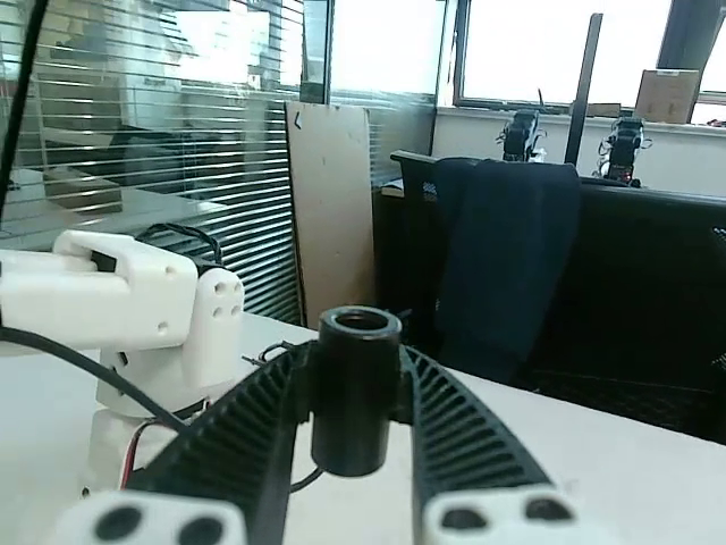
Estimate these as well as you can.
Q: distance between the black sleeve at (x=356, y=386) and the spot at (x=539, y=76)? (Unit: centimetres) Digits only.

294.0

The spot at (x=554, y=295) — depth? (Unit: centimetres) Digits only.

68.2

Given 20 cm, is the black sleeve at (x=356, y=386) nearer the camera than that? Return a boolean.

True

